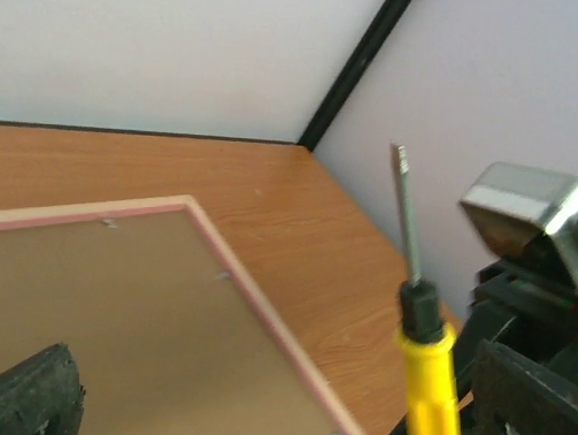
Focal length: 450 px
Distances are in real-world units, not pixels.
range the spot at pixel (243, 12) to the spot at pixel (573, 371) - 59.3cm
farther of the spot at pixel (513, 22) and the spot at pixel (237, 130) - The spot at pixel (237, 130)
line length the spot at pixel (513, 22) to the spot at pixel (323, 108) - 34.8cm
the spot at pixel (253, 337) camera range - 46.5cm
